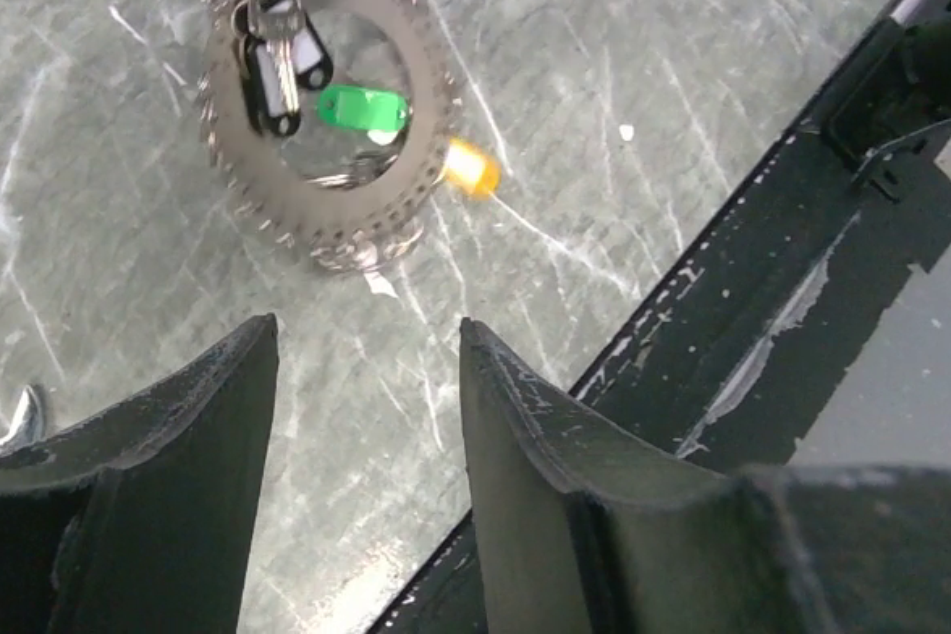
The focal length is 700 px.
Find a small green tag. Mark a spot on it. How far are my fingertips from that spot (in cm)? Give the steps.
Where the fingertips would meet: at (367, 332), depth ≈ 14.9 cm
Small green tag: at (353, 107), depth ≈ 37.6 cm
Forward = object depth − fingertip depth = 37.6 − 14.9 = 22.7 cm
Right of the fingertips ≈ -1.7 cm
Down from the fingertips ≈ -9.4 cm
Distance = √(forward² + right² + down²) = √(22.7² + (-1.7)² + (-9.4)²) = 24.6 cm
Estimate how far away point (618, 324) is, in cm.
38.9
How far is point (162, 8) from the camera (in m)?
0.372
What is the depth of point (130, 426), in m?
0.087
